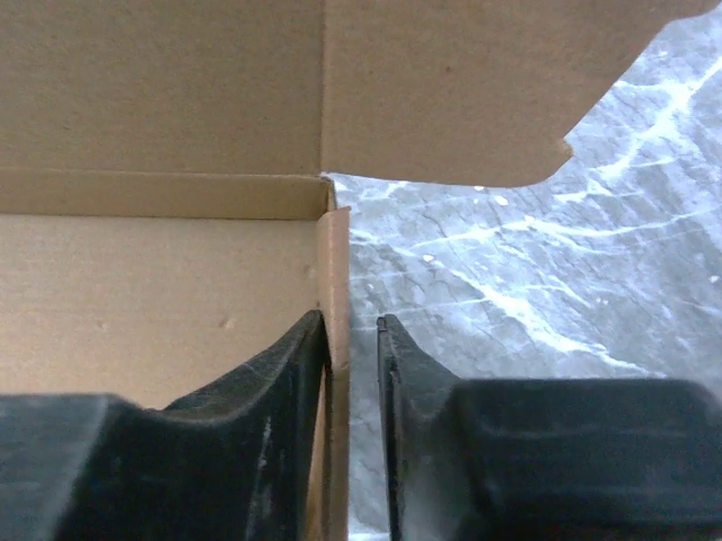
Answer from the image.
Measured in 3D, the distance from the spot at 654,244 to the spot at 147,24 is 8.7 in.
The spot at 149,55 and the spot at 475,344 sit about 6.9 in from each other.
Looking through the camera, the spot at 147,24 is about 7.1 in away.
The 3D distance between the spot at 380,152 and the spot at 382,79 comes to 1.3 in.
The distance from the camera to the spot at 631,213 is 6.8 in.
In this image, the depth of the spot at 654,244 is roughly 6.8 in.
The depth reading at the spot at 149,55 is 7.1 in.
